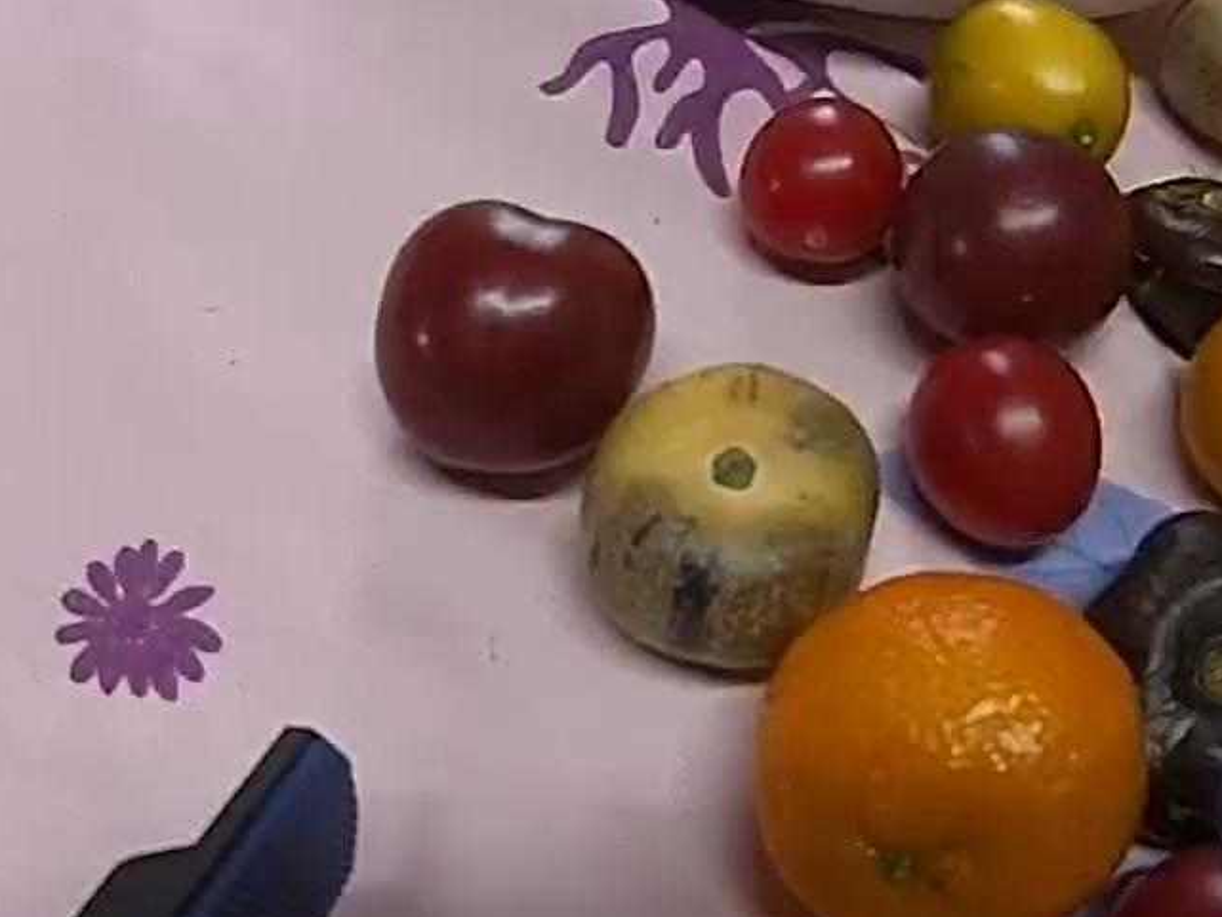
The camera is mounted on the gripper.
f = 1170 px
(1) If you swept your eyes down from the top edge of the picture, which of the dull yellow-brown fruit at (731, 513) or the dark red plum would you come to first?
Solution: the dark red plum
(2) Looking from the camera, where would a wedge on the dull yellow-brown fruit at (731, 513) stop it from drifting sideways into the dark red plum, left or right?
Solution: left
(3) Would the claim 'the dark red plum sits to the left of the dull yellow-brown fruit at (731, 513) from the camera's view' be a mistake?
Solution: no
